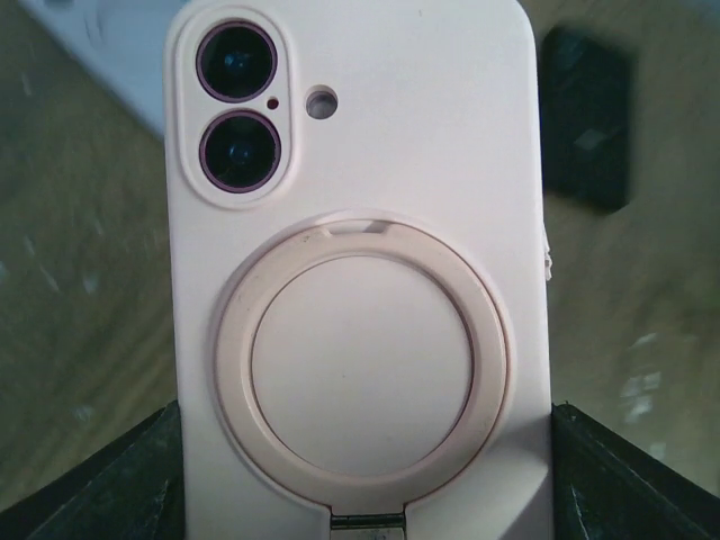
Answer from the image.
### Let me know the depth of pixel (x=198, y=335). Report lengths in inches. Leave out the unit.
3.1

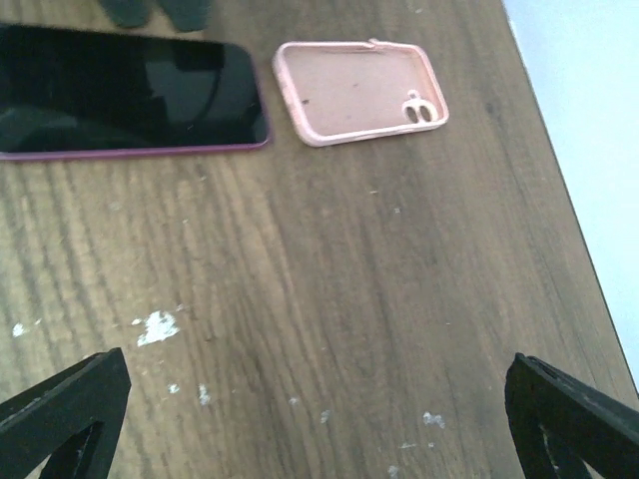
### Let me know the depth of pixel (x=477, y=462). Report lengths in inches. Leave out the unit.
11.3

